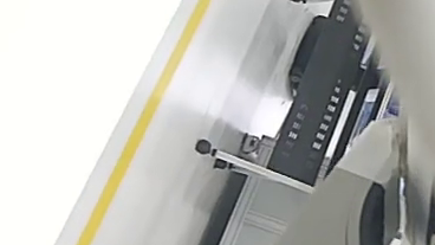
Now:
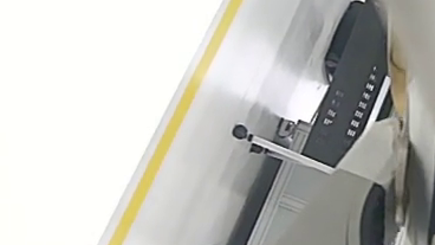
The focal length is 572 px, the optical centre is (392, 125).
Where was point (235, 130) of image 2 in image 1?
[199, 145]
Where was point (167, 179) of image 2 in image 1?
[131, 196]
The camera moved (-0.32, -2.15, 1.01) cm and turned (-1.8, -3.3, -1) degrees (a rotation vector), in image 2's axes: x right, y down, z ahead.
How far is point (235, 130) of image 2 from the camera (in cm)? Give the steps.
In image 1: (199, 145)
Lens distortion: too large to triangulate
Estimated depth ~ 257.4 cm
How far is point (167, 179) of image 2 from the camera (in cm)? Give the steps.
In image 1: (131, 196)
Lens distortion: too large to triangulate
Estimated depth ~ 210.8 cm
